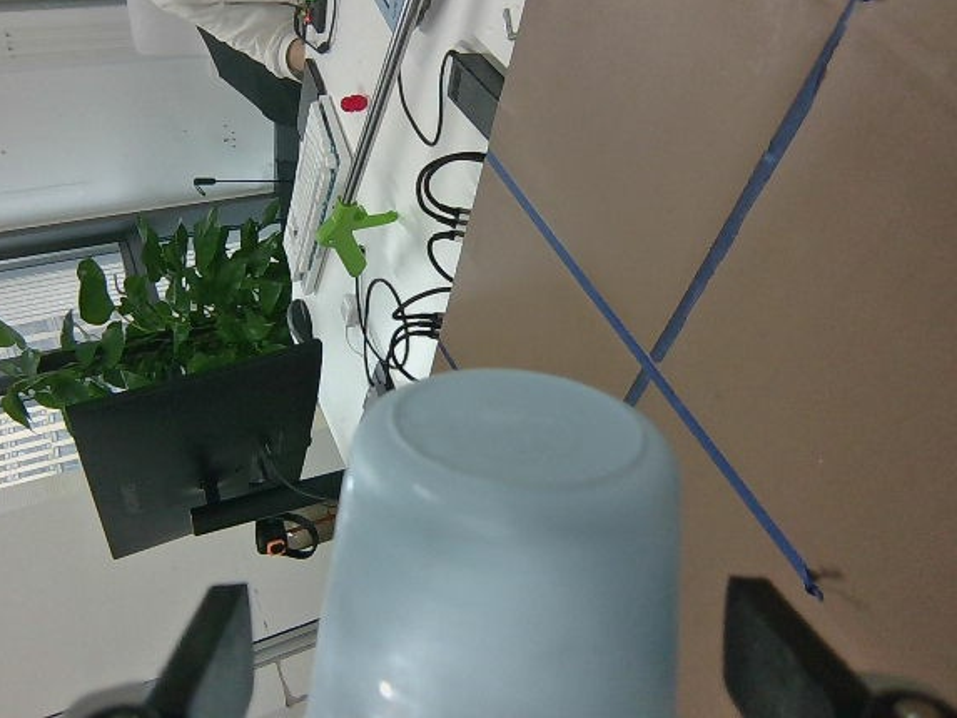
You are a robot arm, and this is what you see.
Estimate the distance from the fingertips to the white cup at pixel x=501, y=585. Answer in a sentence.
The gap between the jaw tips and the white cup at pixel x=501, y=585 is about 3.7 centimetres.
